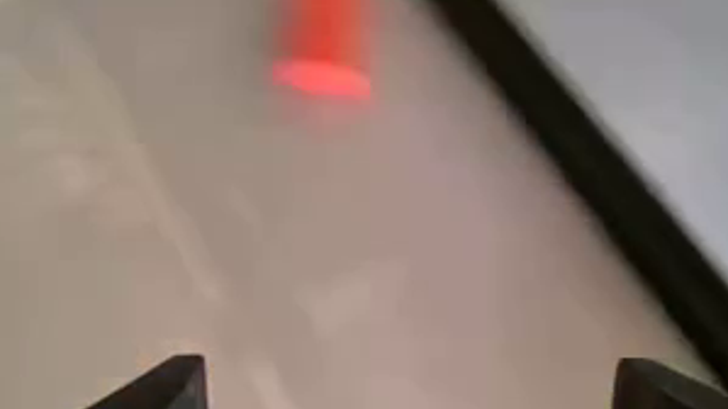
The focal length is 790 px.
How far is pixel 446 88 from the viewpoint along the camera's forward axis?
34.5cm

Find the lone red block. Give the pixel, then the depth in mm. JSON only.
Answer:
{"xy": [325, 20], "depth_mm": 336}

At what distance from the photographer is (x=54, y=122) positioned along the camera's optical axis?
1.023 ft

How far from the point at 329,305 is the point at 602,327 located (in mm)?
102

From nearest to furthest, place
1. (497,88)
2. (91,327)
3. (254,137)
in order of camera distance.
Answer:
(91,327) → (254,137) → (497,88)

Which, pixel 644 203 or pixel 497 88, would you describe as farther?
pixel 497 88

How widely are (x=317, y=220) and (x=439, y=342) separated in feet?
0.215

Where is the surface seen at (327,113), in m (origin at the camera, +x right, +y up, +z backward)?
(-0.015, 0.037, -0.331)

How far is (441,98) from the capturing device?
34.2 centimetres

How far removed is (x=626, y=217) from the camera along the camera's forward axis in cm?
31.2

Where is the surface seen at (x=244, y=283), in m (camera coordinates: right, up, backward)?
(-0.044, -0.029, -0.288)

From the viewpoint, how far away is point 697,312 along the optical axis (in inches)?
11.67

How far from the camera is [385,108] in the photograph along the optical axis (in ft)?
1.101

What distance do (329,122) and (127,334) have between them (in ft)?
0.389

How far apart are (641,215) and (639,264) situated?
0.019 m

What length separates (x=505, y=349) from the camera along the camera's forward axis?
28.8cm

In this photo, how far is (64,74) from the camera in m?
0.324

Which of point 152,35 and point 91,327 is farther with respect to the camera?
point 152,35
